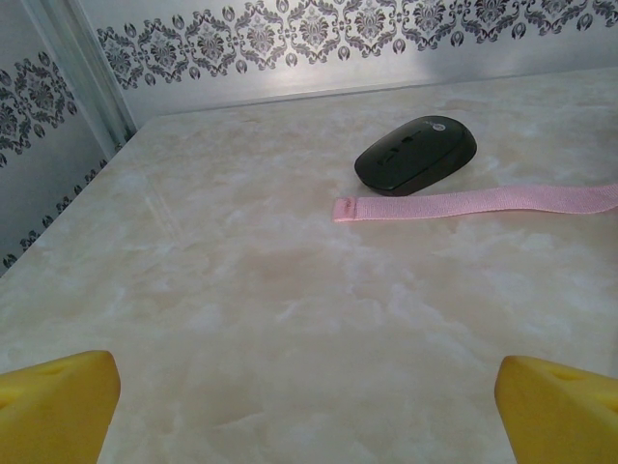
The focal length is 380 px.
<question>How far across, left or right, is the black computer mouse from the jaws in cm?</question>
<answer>8.0 cm right</answer>
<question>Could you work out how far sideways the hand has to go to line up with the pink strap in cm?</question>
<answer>11.7 cm right</answer>
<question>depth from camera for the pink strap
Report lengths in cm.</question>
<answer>25.7 cm</answer>
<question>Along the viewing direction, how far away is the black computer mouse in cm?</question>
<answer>27.5 cm</answer>
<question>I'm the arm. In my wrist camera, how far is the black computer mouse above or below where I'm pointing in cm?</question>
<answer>0.3 cm up</answer>
